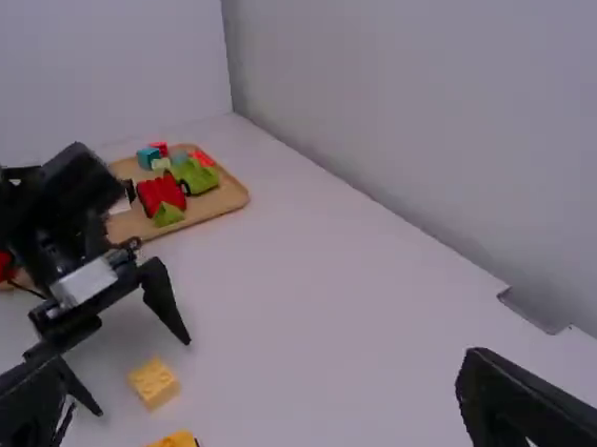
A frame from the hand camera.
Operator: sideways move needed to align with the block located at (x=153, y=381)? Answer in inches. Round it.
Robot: 4 in left
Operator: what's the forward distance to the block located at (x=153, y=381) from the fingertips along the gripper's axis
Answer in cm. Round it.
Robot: 20 cm
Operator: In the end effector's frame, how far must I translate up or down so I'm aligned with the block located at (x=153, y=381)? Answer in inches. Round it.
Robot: 9 in down
